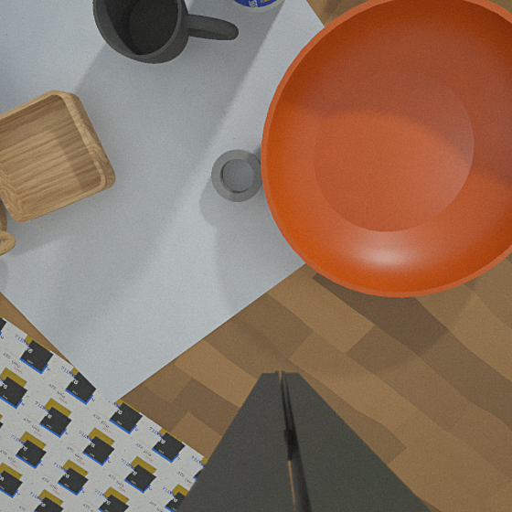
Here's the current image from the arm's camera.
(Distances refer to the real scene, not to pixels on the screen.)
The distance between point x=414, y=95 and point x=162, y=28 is 23 centimetres.
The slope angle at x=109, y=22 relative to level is 86 degrees.
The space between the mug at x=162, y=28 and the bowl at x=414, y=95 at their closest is 5 centimetres.
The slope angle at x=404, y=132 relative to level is 0 degrees.
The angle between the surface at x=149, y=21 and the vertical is 90 degrees.
